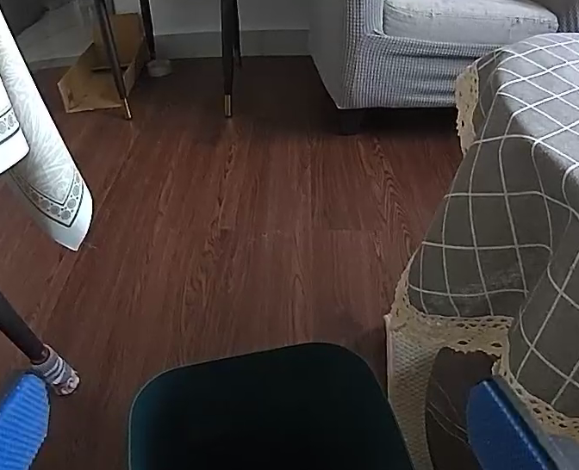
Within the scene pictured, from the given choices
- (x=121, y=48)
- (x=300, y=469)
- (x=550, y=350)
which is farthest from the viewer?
(x=121, y=48)

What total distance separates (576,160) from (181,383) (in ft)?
1.245

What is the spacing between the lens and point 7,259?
39.31 inches

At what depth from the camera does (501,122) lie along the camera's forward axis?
346 mm

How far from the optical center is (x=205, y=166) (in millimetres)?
1253

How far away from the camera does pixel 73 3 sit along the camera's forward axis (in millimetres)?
2622

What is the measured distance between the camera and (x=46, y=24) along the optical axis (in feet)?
7.754

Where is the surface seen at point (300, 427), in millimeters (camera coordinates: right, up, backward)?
(14, -216, -569)

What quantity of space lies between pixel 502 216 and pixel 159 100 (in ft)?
4.517

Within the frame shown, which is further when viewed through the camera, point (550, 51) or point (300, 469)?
point (300, 469)

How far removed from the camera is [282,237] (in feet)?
3.451

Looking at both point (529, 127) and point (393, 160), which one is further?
point (393, 160)

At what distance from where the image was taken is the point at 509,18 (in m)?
1.123

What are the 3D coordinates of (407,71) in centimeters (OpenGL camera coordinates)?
(28.1, 38.2, -117.9)

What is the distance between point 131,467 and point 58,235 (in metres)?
0.299

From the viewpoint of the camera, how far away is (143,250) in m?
1.025

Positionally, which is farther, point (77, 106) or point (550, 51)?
point (77, 106)

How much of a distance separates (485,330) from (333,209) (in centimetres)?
71.9

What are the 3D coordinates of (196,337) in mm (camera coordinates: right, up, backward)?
(-152, -169, -854)

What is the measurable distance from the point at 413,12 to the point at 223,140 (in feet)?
1.895

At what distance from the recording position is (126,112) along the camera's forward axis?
1446mm

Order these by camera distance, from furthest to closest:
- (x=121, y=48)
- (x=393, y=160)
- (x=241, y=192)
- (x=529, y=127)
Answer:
(x=121, y=48) → (x=393, y=160) → (x=241, y=192) → (x=529, y=127)

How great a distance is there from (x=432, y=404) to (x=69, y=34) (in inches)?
89.02
